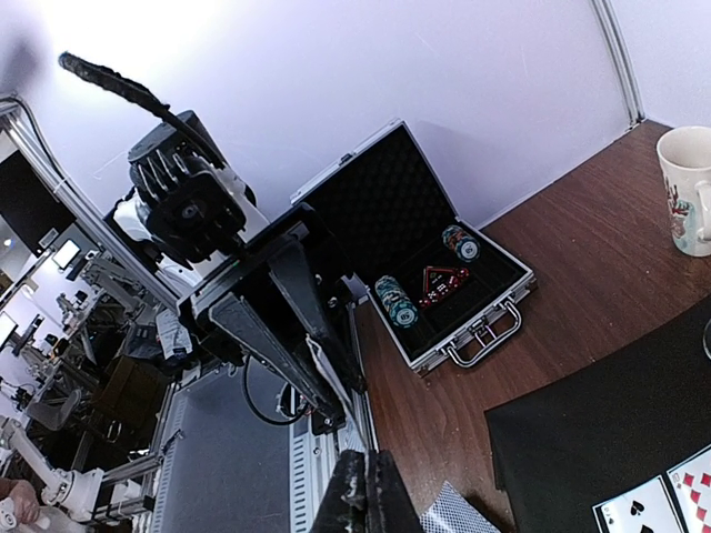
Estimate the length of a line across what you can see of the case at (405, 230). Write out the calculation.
Physical span ≈ 33.3 cm
Edges: (349, 153), (493, 350)
Span in the image = sqrt((493 - 349)^2 + (350 - 153)^2) = 244 px
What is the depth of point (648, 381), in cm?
29.4
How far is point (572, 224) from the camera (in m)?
0.513
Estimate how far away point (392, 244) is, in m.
0.628
